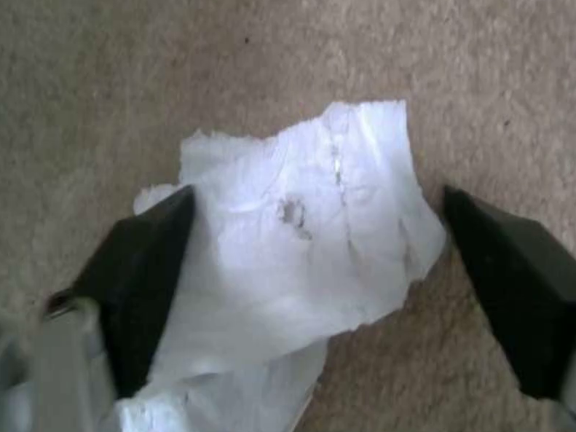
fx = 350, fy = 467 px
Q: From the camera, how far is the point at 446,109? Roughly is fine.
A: Roughly 5 in from the viewpoint.
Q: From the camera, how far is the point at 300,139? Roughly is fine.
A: Roughly 5 in from the viewpoint.
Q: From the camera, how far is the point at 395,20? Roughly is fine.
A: Roughly 5 in from the viewpoint.
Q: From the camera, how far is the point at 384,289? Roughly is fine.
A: Roughly 5 in from the viewpoint.
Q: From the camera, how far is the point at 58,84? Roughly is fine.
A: Roughly 6 in from the viewpoint.
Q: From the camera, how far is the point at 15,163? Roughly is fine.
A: Roughly 6 in from the viewpoint.
